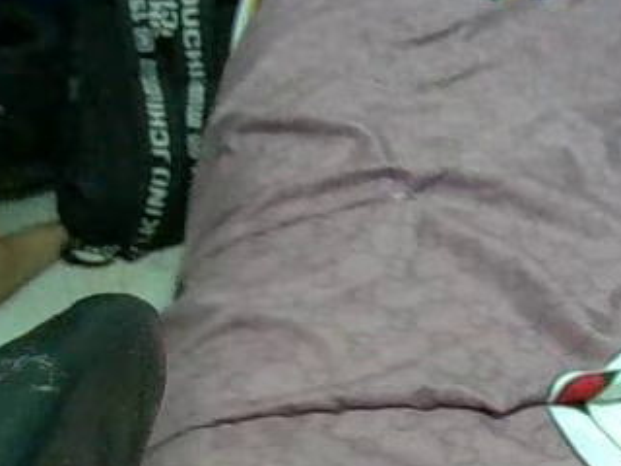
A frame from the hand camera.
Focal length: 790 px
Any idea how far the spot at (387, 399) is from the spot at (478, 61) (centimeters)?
The distance from the spot at (387, 399) to the spot at (478, 61) is 31.6 centimeters.
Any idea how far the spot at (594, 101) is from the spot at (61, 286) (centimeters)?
The distance from the spot at (594, 101) to the spot at (61, 286) is 72.6 centimeters.
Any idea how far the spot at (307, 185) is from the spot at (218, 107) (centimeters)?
The distance from the spot at (307, 185) to the spot at (218, 107) is 15.5 centimeters.
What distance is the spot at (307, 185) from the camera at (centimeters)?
From where the picture was taken, the spot at (307, 185) is about 41.3 centimeters away.
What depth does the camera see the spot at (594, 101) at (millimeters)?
From the viewpoint of this photo, the spot at (594, 101) is 464 millimeters away.
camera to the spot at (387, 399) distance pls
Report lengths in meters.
The camera is separated from the spot at (387, 399) by 0.282 meters.
